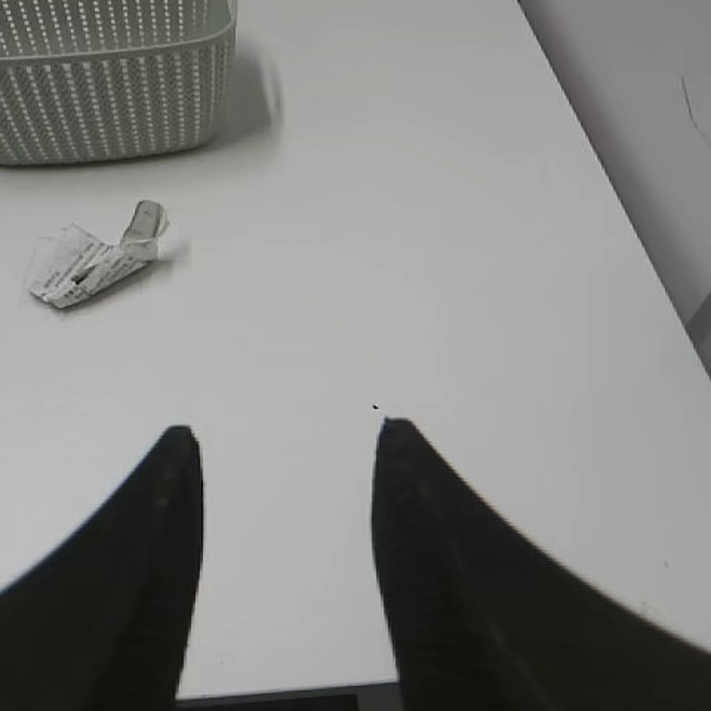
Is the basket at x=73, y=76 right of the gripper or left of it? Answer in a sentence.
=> To reach the basket, the hand has to go left.
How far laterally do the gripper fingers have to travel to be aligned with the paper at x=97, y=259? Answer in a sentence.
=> Lining my fingers up with the paper takes a sideways move of 10.9 cm left.
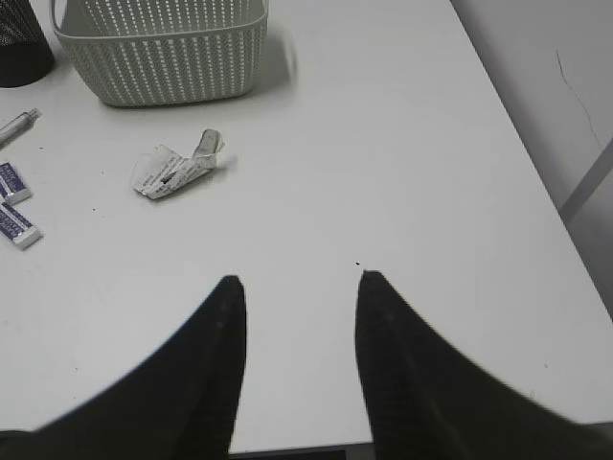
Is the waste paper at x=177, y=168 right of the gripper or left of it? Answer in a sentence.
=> To reach the waste paper, the hand has to go left.
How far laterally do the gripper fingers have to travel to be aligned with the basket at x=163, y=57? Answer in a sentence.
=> Lining my fingers up with the basket takes a sideways move of 12.7 cm left.
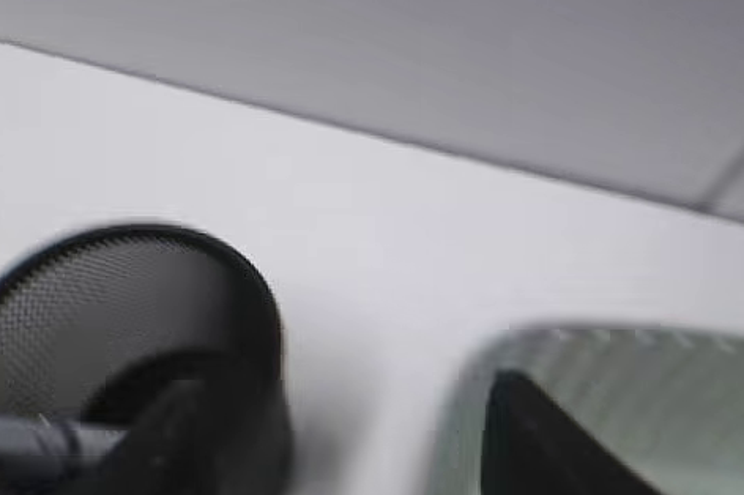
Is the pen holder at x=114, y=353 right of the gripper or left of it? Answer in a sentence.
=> To reach the pen holder at x=114, y=353, the hand has to go left.
